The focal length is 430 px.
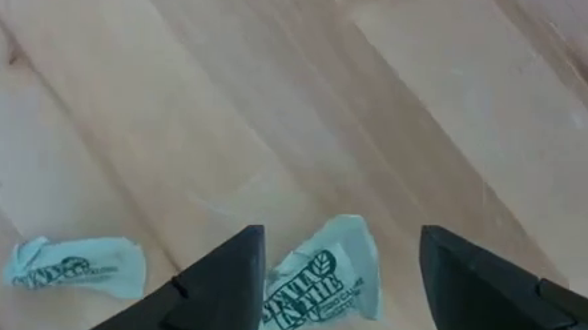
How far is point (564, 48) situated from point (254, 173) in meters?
0.092

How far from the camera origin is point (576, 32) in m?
0.110

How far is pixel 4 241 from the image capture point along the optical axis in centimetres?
15.3

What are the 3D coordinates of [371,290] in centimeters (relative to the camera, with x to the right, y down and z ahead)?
(2.2, 3.6, 12.2)

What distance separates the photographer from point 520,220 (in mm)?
116

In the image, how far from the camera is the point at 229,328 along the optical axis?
75 mm

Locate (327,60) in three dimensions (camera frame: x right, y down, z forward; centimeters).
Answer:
(1.0, -3.0, 12.5)

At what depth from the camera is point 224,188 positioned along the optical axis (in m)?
0.134

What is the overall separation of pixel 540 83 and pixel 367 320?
0.082m

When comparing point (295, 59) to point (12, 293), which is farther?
point (12, 293)

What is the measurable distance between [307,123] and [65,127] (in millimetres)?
81

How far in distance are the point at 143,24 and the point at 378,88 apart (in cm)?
7.5

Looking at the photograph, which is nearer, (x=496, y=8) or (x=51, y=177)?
(x=496, y=8)

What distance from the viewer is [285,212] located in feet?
0.429

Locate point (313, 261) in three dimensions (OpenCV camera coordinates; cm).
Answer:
(0.6, 2.7, 12.3)

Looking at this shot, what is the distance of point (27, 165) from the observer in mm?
149

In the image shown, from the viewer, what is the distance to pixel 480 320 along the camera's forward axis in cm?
7.6

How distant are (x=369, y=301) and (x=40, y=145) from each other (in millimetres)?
118

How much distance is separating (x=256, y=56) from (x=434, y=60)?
0.051m

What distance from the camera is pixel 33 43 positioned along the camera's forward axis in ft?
0.475
